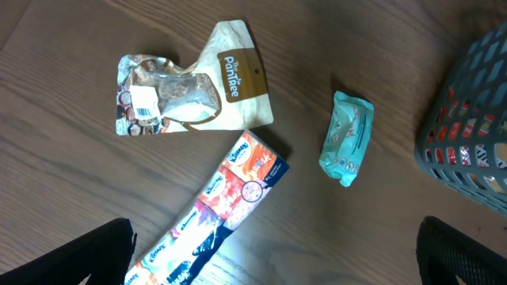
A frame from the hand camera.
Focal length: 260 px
> Is the brown-and-white snack bag seen at column 208, row 96 further left than the gripper is?
A. No B. Yes
B.
> How far must you still advance to be level with the small mint-green packet seen at column 349, row 133?
A. 50.1 centimeters B. 24.1 centimeters
B.
> what's the forward distance to the brown-and-white snack bag seen at column 208, row 96 from the fingertips along the approach axis
A. 28.2 centimeters B. 13.6 centimeters
A.
> By how much, and which way, is the small mint-green packet seen at column 349, row 133 off to the side of the gripper?
A. 12.5 centimeters to the right B. 12.5 centimeters to the left
A.
